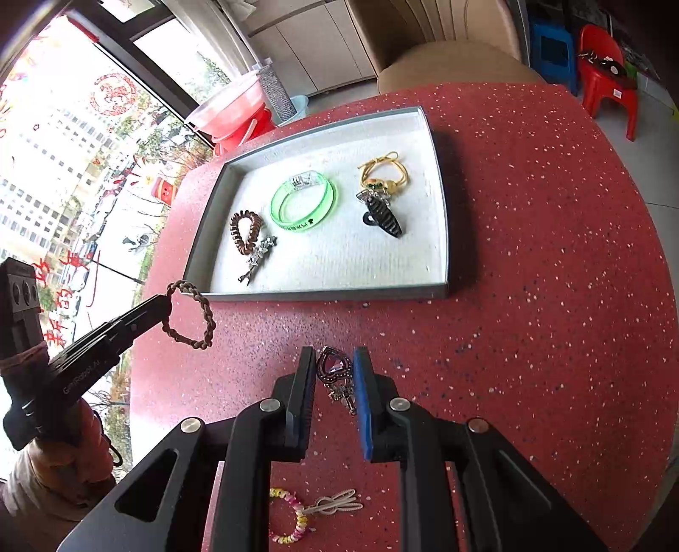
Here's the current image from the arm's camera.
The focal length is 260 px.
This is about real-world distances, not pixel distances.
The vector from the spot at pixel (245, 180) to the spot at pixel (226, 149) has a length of 89 cm.
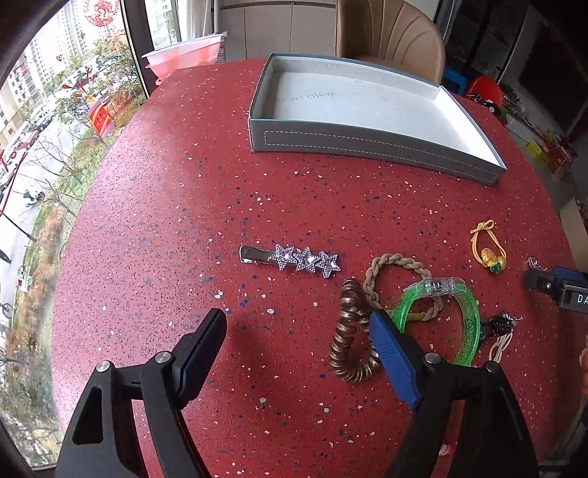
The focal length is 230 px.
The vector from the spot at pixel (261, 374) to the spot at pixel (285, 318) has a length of 4 cm.
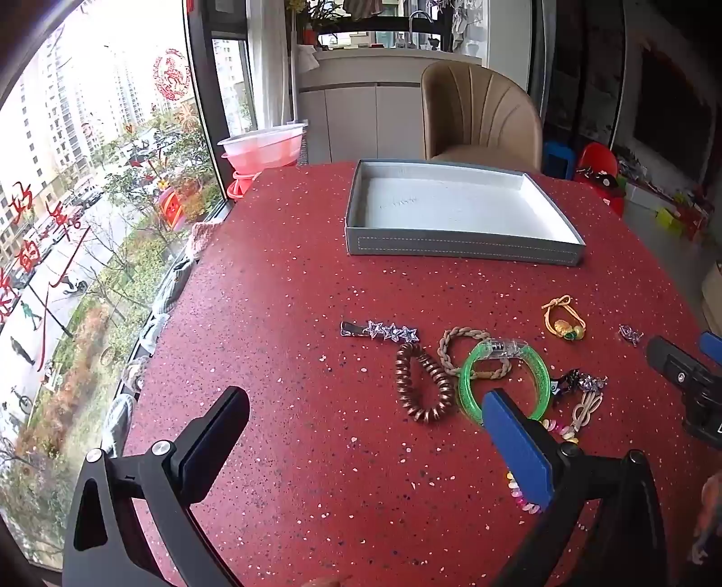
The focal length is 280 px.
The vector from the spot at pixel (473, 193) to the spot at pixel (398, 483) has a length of 40 cm.
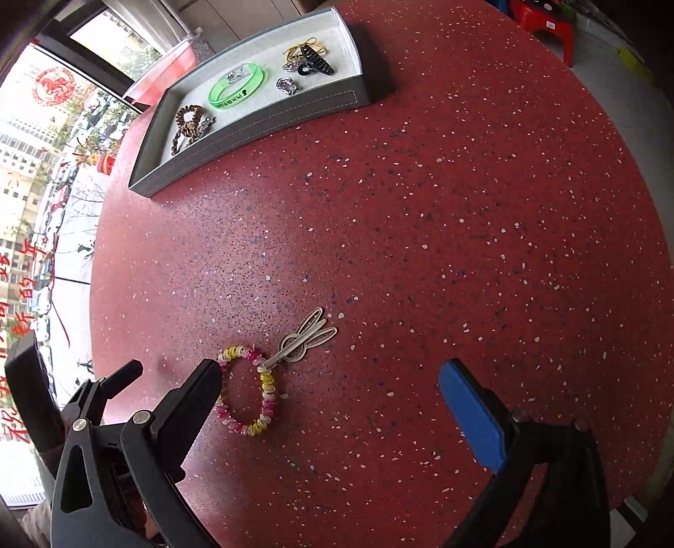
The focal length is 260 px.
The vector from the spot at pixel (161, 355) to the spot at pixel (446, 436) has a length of 26 cm.
